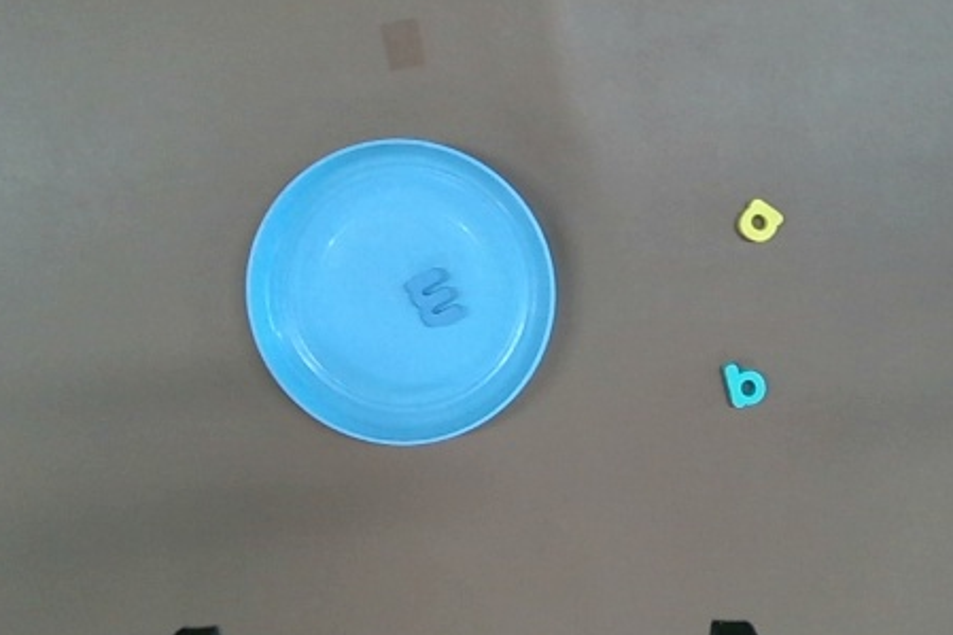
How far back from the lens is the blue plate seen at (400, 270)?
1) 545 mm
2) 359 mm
1
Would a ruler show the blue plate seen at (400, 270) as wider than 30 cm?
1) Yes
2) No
2
